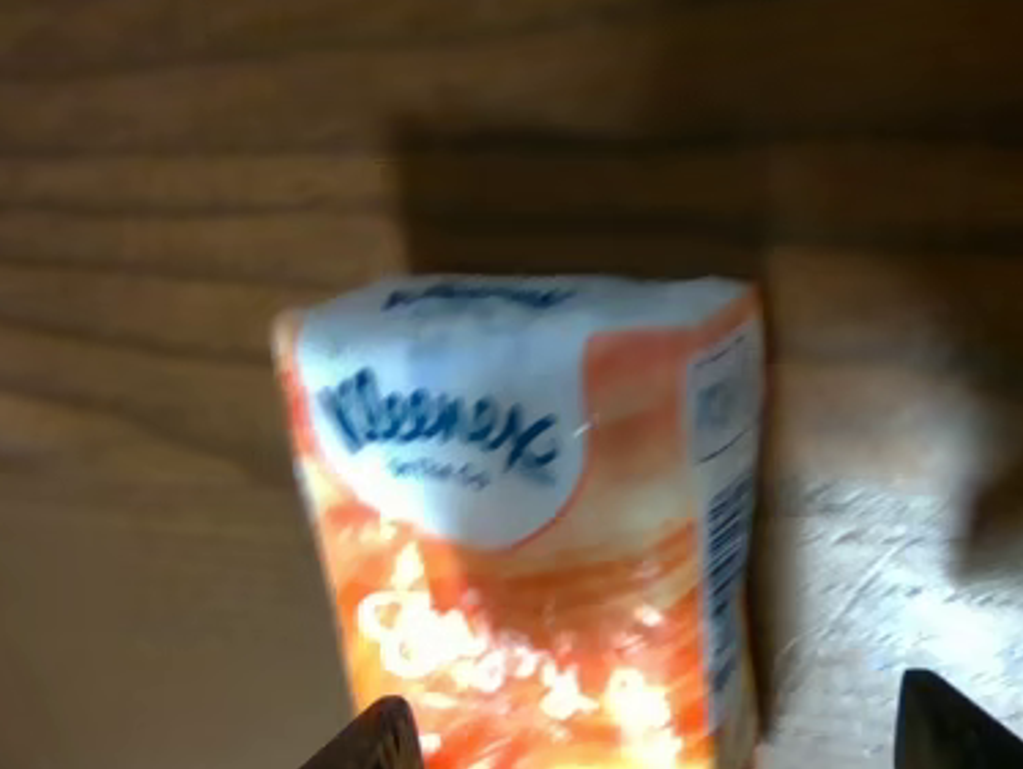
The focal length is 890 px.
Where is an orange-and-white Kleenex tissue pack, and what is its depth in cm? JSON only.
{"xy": [523, 411], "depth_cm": 8.9}
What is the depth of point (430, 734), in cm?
11.2
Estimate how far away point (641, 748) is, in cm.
10.1
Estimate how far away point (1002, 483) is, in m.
0.103
